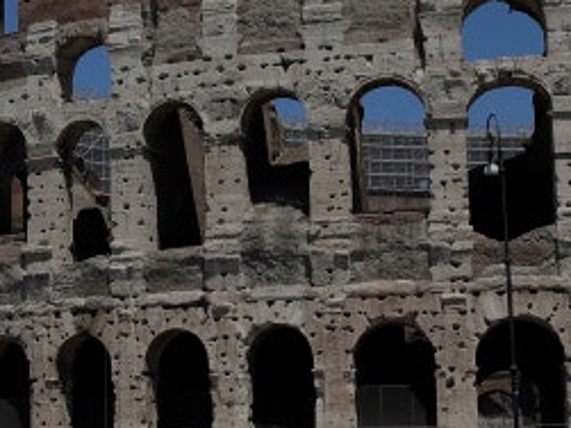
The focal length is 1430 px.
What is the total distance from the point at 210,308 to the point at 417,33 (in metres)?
8.05

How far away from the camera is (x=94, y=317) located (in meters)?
34.9

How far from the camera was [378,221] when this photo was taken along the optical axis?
110 feet

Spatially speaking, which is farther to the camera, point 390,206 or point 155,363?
point 390,206

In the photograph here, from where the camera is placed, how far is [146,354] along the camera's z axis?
3427cm

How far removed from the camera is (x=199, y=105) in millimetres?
34891

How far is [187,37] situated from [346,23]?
398cm

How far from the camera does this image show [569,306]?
1290 inches

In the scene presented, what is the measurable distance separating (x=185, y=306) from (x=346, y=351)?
13.2 ft

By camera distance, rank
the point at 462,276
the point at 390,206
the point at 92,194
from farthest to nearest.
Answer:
the point at 390,206, the point at 92,194, the point at 462,276

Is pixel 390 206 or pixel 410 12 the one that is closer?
pixel 410 12

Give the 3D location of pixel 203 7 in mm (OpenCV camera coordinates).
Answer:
(-2008, -5051, 35247)

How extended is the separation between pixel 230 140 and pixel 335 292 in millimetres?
4529

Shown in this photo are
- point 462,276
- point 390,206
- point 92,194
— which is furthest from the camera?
point 390,206

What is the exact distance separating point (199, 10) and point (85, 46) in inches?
137

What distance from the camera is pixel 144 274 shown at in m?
34.7

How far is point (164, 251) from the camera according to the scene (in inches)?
1368

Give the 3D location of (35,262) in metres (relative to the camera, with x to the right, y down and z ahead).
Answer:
(-6.31, 1.24, 35.86)

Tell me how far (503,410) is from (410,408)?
12119 mm

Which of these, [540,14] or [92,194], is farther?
[92,194]

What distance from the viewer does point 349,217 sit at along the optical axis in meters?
33.6

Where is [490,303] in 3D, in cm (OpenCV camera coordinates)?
(454, 201, 3270)

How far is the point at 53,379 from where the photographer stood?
1381 inches
